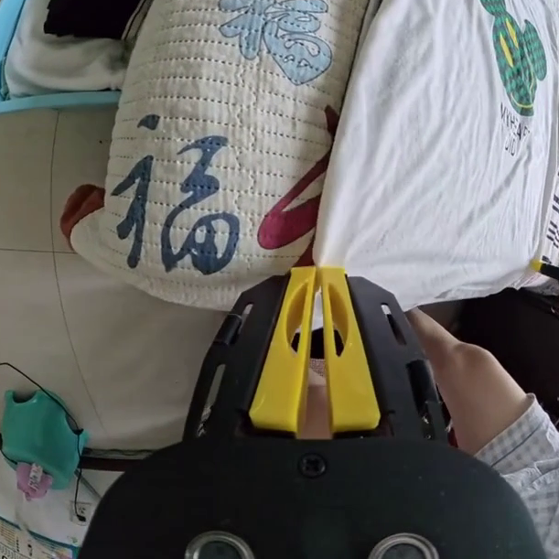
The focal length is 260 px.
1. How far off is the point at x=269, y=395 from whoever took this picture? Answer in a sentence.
The distance from the camera to the point at x=269, y=395 comes out to 0.070 meters.
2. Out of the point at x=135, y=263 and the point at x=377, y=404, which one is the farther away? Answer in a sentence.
For the point at x=135, y=263 versus the point at x=377, y=404, the deeper object is the point at x=135, y=263.
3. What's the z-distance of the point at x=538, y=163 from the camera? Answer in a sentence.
The depth of the point at x=538, y=163 is 0.275 meters.
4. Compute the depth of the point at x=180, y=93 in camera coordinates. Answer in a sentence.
The point at x=180, y=93 is at a depth of 0.140 meters.
